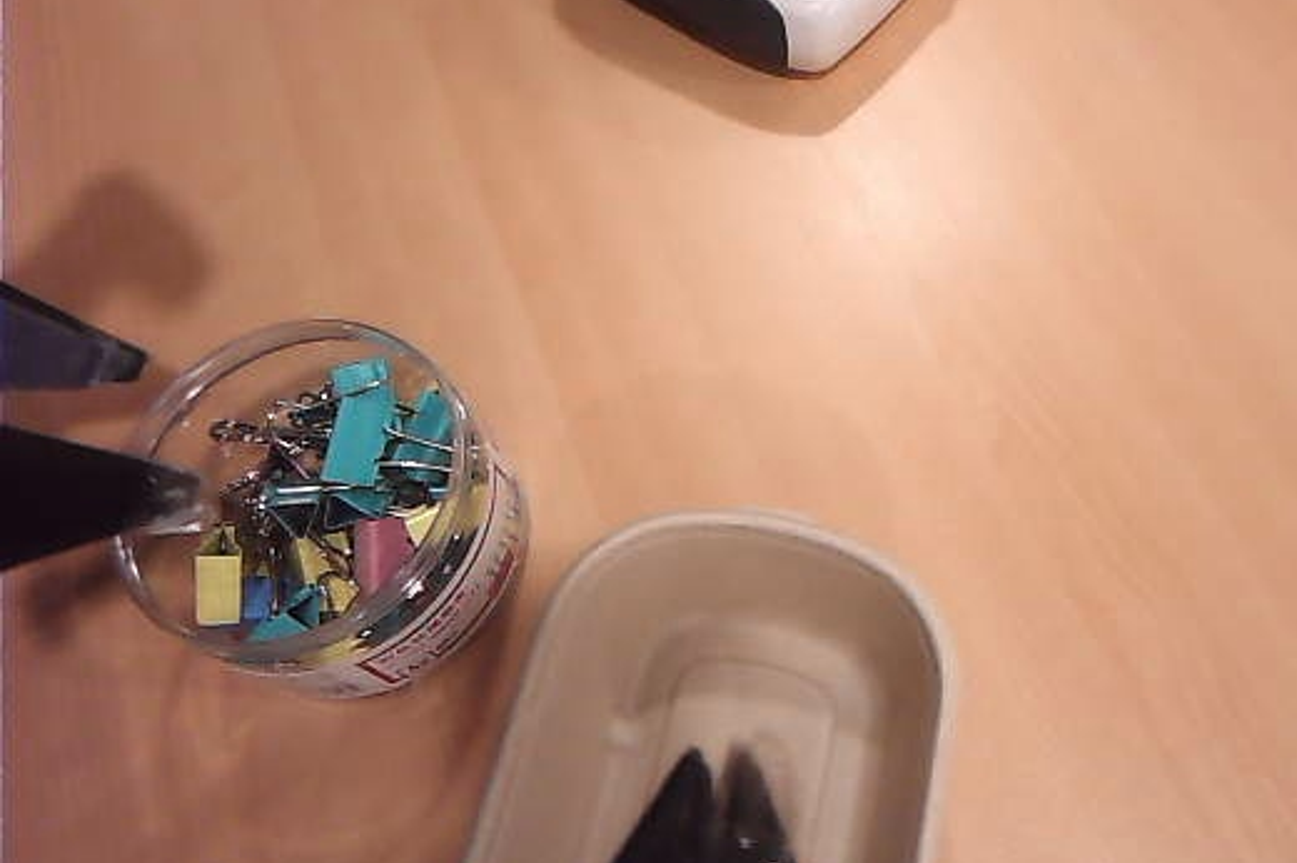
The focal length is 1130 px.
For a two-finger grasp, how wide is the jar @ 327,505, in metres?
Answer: About 0.100 meters
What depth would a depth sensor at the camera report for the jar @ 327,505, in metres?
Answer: About 0.340 meters
